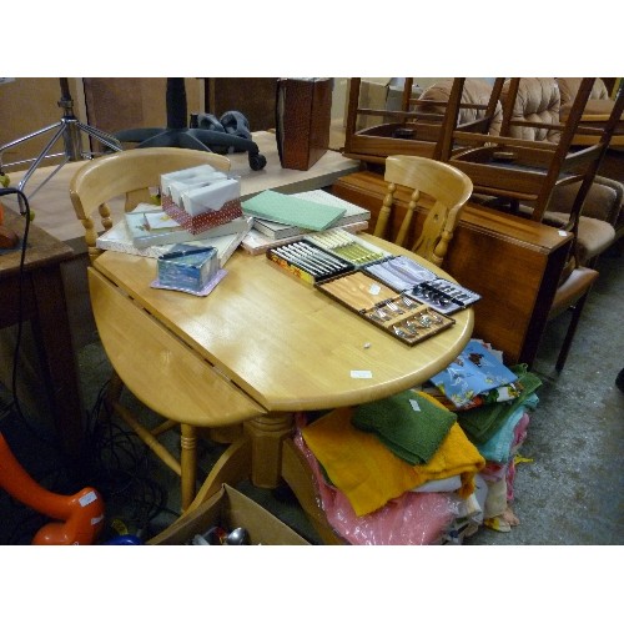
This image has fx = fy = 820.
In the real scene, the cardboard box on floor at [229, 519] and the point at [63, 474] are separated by 0.63 m, point to point.
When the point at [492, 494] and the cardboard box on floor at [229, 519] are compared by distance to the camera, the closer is the cardboard box on floor at [229, 519].
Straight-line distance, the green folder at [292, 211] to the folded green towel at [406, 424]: 0.61 m.
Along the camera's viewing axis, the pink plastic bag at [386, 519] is 1.97 m out.
